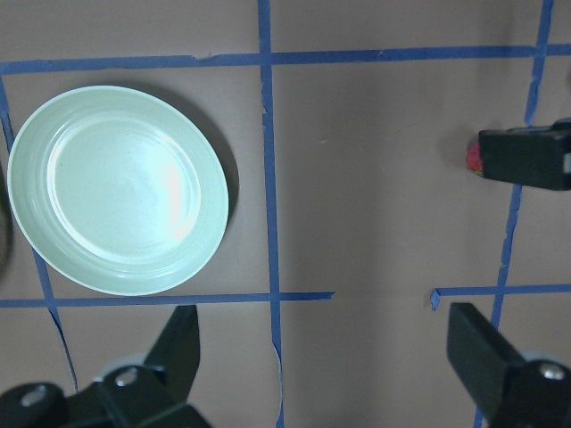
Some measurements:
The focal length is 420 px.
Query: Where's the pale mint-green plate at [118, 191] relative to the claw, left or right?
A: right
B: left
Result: B
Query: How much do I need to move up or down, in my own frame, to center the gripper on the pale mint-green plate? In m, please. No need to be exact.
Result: 0.01 meters up
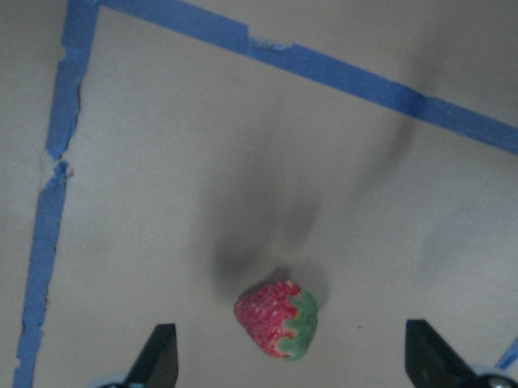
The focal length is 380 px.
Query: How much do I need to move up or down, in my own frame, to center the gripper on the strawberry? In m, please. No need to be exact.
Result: 0.01 meters up
